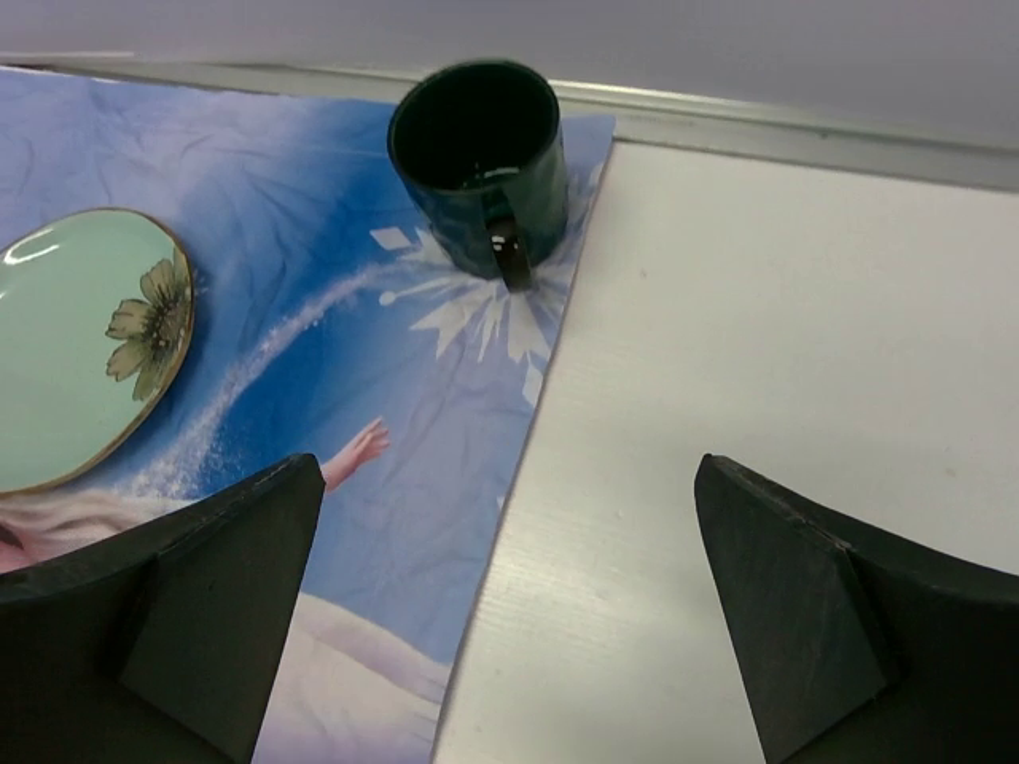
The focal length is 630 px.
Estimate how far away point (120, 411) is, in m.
0.378
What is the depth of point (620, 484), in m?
0.315
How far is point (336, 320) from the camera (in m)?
0.379
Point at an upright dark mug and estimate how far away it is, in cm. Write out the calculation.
Location: (478, 152)
Endpoints: (465, 62), (492, 280)
Span in pixels = √((492 - 465)² + (280 - 62)²) = 220 px
Physical span ≈ 11.6 cm
Distance = focal length · physical span / span in pixels = 630 · 11.6 / 220 = 33.2 cm
